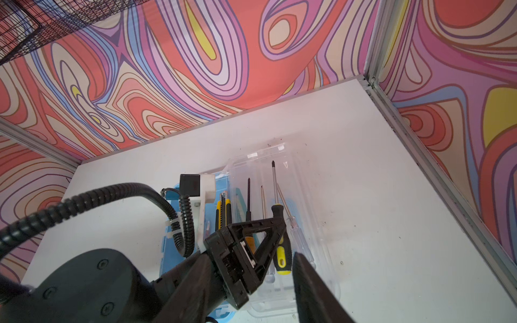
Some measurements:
Relative to my gripper, is the black-and-yellow screwdriver at <282, 259> on the left or the right? -> Right, as far as I can tell.
In gripper-forward terms, how far away is the black-and-yellow screwdriver at <282, 259> from the tips? -> 9.5 centimetres forward.
